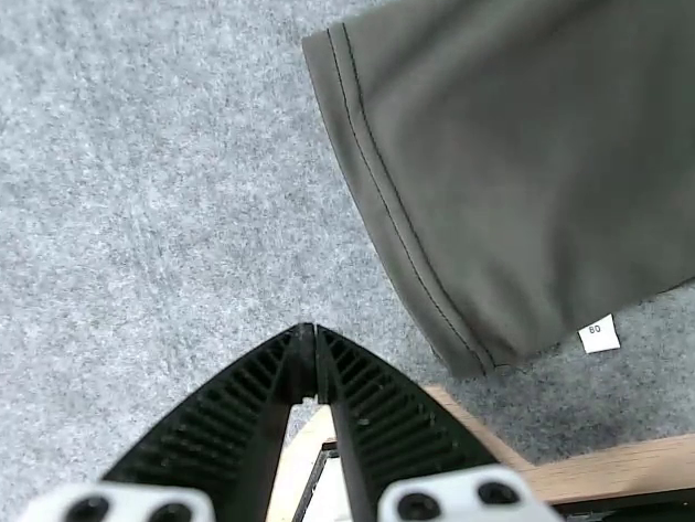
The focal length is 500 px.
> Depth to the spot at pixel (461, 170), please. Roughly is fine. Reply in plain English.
It's 218 mm away.
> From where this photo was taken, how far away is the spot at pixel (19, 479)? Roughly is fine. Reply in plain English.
Its depth is about 274 mm.
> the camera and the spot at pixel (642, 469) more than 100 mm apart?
Yep.
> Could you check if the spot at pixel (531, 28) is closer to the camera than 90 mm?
Nope.
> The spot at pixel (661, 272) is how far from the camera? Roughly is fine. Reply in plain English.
About 222 mm from the camera.
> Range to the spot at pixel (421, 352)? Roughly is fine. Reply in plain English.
Approximately 239 mm.
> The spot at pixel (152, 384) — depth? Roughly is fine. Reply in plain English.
It's roughly 253 mm from the lens.
